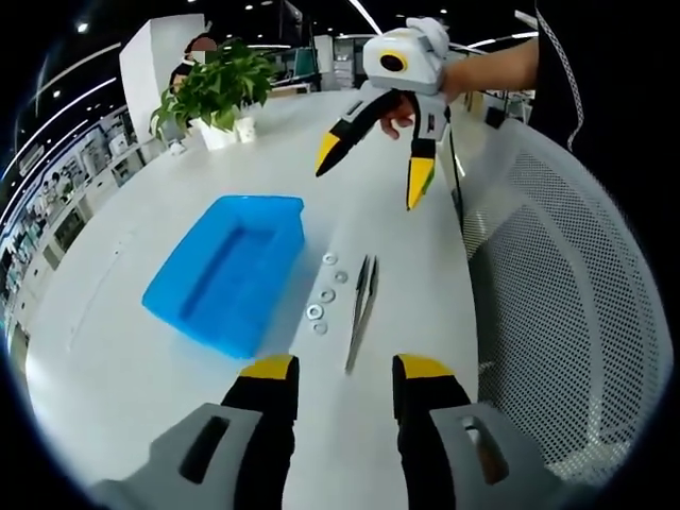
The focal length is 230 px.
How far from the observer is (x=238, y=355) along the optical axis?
15.2 centimetres

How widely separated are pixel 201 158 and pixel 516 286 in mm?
770

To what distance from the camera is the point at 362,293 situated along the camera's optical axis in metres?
0.208

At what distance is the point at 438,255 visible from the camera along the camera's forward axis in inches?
9.26

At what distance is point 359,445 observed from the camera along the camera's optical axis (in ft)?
0.389

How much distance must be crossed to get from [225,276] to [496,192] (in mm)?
370

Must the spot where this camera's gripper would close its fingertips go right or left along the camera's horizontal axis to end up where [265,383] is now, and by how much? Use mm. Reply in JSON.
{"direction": "left", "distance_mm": 37}

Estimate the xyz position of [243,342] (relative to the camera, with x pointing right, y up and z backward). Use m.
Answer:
(-0.077, -0.066, -0.151)

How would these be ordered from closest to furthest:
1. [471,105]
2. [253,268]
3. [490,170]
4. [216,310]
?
[216,310], [253,268], [490,170], [471,105]

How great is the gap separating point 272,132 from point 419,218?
57.1 cm

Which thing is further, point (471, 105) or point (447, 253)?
point (471, 105)

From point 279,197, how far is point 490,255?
265mm

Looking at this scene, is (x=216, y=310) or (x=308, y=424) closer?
(x=308, y=424)

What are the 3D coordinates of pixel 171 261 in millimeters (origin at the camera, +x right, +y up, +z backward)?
(-178, -5, -181)

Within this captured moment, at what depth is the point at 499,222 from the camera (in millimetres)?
247

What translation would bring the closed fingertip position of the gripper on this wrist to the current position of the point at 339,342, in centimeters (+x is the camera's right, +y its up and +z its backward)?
(-0.8, -1.3, -6.2)

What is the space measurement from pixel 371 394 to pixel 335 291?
0.101m

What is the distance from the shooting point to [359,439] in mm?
122

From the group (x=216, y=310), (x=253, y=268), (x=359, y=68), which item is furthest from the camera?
(x=359, y=68)

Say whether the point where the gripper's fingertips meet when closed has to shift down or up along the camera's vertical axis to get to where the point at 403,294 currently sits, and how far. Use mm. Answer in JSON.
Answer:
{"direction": "up", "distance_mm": 23}

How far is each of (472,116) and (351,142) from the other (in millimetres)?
5331

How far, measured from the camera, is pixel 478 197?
293 mm

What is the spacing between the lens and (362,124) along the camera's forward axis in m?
0.198

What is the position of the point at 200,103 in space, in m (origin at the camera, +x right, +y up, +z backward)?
(-0.372, 0.394, -0.386)

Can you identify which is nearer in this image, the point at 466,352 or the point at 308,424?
the point at 308,424

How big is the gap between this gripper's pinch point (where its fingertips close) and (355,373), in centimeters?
5.4

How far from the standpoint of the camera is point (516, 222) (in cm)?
21.5
